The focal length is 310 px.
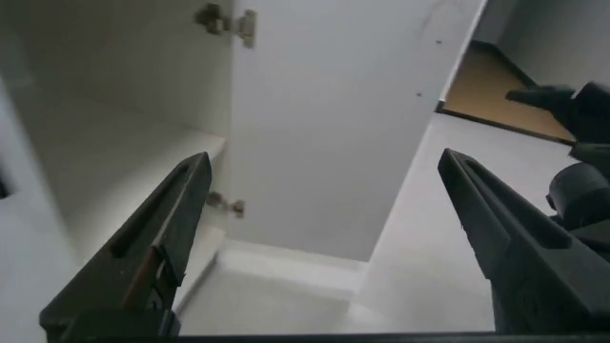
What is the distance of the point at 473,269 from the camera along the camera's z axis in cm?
98.6

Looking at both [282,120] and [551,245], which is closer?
[551,245]

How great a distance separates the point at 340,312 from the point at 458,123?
1.391m

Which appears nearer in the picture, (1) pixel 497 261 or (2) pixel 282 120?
(1) pixel 497 261

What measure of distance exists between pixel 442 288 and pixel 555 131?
1.554 meters

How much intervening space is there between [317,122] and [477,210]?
52.6 centimetres

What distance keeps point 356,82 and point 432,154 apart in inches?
40.84

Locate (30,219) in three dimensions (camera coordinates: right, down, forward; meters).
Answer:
(-0.257, 0.040, 0.293)

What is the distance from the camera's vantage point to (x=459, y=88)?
2172 mm

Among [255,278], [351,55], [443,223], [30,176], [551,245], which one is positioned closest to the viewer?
[551,245]

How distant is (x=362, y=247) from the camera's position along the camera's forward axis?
811 millimetres

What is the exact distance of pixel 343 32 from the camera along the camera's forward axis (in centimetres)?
52.4

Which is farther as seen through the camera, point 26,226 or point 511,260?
point 26,226

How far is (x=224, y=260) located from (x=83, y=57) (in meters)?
0.594

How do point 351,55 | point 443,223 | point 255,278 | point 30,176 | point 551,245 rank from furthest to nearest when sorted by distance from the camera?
point 443,223
point 255,278
point 351,55
point 30,176
point 551,245

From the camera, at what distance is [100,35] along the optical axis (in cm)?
59.5

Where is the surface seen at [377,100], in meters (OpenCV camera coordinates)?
(0.140, -0.144, 0.584)

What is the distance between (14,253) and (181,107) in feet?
1.348

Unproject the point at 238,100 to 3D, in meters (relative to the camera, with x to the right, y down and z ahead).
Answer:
(-0.126, -0.150, 0.609)

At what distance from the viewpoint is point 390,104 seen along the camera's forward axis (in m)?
0.585

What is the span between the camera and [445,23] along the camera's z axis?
1.631 ft

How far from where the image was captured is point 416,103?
22.79 inches

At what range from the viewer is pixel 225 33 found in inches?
21.26
